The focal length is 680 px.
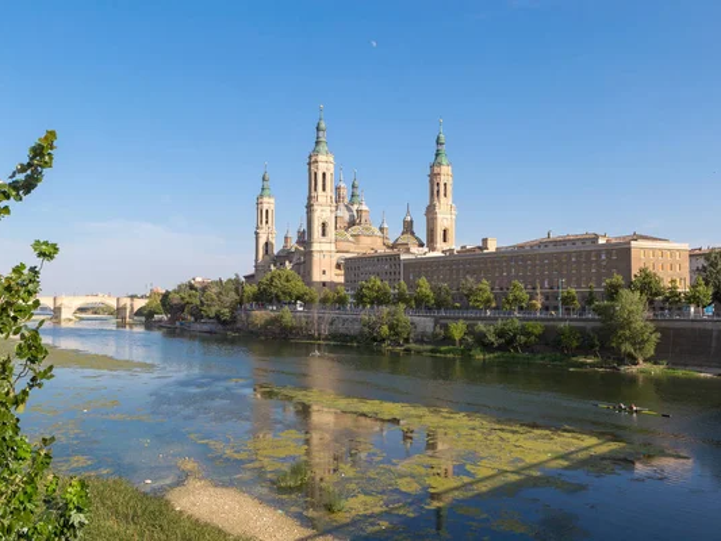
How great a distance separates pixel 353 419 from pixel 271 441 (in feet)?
23.7

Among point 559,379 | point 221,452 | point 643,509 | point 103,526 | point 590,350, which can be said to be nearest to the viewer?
point 103,526

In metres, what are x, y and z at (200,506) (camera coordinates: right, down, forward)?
(-5.67, 8.39, 24.35)

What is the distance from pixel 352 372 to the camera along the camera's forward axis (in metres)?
64.6

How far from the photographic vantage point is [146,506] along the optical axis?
76.4ft

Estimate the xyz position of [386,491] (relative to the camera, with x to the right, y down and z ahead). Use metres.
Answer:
(1.00, 8.58, 26.44)

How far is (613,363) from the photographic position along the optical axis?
218 feet

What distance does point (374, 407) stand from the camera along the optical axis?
44896mm

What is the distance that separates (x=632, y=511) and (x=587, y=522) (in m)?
2.30

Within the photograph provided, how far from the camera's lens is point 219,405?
4598 centimetres

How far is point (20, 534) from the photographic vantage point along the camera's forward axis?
756cm

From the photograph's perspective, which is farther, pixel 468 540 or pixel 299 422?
pixel 299 422

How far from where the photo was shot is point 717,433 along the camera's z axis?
3652 centimetres

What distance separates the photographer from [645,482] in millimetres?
27990

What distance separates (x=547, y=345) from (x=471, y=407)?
3545cm

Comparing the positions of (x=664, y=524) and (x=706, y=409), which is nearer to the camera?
(x=664, y=524)

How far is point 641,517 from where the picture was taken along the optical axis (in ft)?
78.7

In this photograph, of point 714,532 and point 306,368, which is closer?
point 714,532

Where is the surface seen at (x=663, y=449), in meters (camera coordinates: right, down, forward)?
(14.92, 8.83, 33.34)

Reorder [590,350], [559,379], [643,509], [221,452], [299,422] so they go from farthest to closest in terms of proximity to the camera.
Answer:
[590,350], [559,379], [299,422], [221,452], [643,509]

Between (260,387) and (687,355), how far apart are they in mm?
39927

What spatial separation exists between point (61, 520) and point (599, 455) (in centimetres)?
2934

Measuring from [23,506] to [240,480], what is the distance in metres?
21.5
